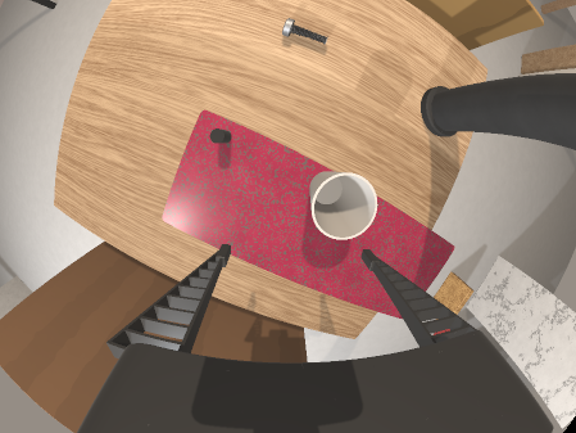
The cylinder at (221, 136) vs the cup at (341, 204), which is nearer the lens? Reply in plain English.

Measured from the camera, the closer of the cylinder at (221, 136) and the cup at (341, 204) is the cylinder.

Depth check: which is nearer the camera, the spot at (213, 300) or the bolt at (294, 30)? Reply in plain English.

Between the spot at (213, 300) and the bolt at (294, 30), the one more in the foreground is the bolt at (294, 30).

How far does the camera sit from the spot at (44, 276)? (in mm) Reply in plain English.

The z-distance from the camera to the spot at (44, 276) is 1198 millimetres.

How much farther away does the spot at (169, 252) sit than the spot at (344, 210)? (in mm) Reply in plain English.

The distance from the camera to the spot at (169, 252) exceeds that to the spot at (344, 210) by 60 millimetres.

